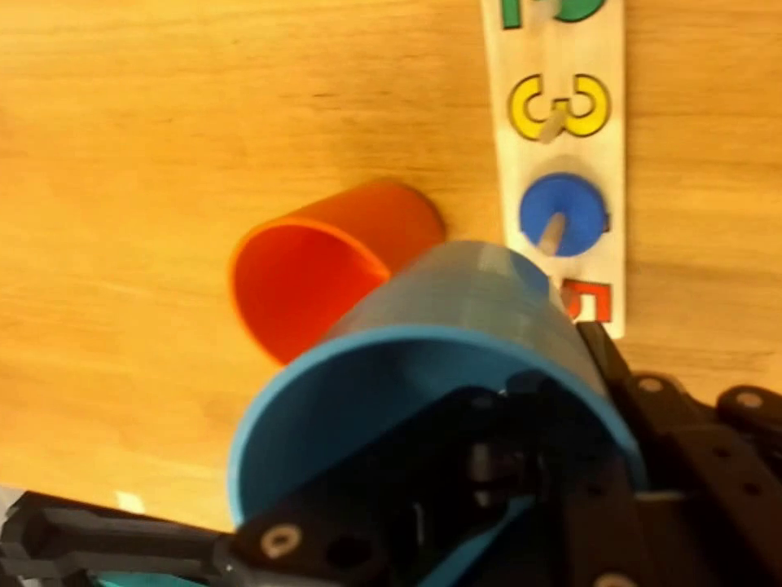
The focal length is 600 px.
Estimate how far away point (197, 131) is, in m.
0.310
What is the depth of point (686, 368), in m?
0.298
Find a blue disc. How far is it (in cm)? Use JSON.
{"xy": [564, 200], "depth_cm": 25.4}
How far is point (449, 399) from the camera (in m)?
0.119
